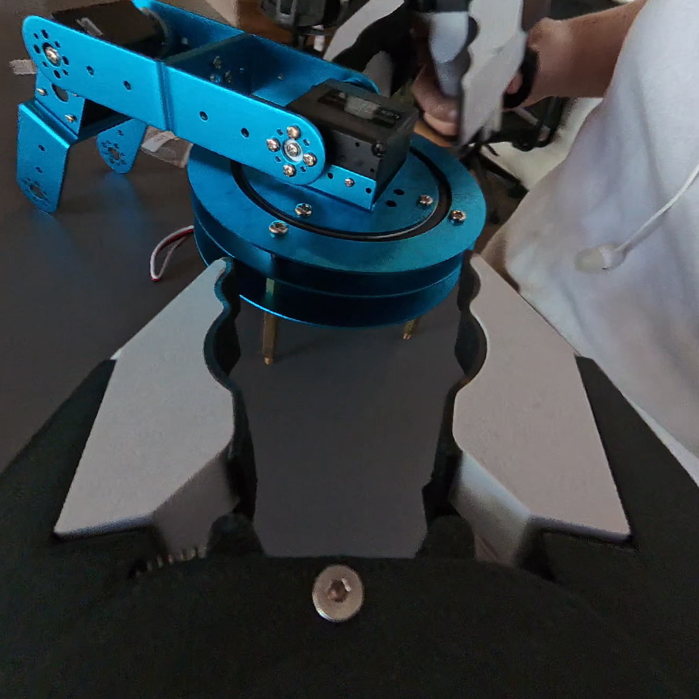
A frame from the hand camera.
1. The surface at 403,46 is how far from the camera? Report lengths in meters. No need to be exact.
Approximately 0.24 meters.
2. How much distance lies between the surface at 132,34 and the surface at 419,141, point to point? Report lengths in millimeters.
About 129 millimeters, straight-line.
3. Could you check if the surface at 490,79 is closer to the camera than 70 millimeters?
no
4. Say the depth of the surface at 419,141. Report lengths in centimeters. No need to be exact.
The camera is 19 centimeters from the surface at 419,141.
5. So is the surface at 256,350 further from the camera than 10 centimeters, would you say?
yes
